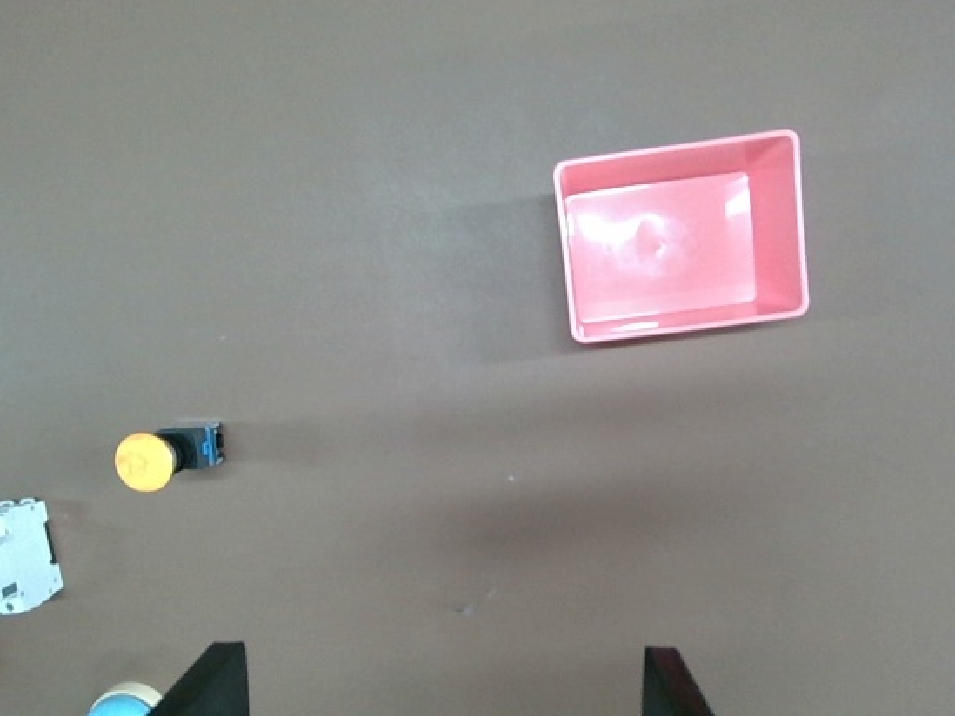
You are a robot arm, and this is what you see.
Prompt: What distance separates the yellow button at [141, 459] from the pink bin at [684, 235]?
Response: around 39.4 cm

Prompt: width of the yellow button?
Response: around 3.7 cm

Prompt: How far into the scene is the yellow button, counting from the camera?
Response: around 43.0 cm

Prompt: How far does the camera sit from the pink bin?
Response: around 47.1 cm

